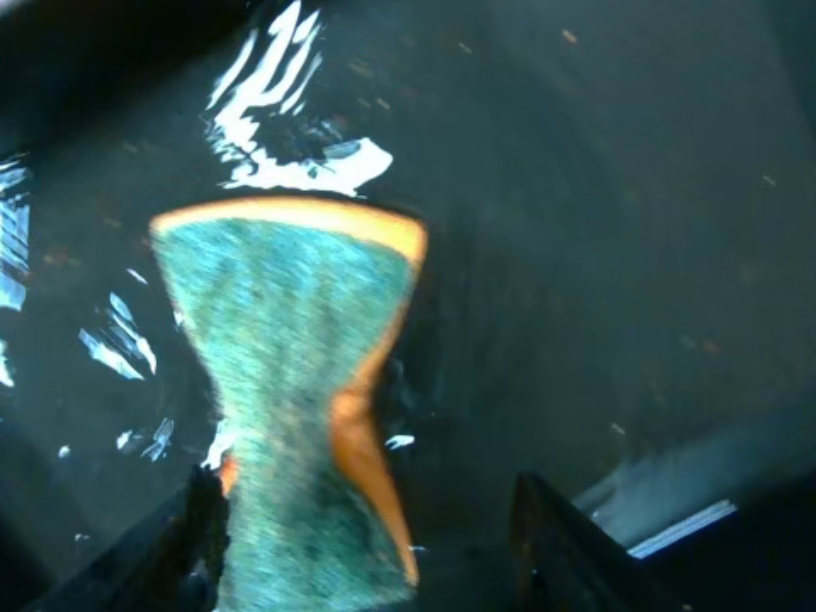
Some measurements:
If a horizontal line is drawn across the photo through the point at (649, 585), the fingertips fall above it.
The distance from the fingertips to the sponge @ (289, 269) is 2 in.
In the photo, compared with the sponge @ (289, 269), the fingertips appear lower.
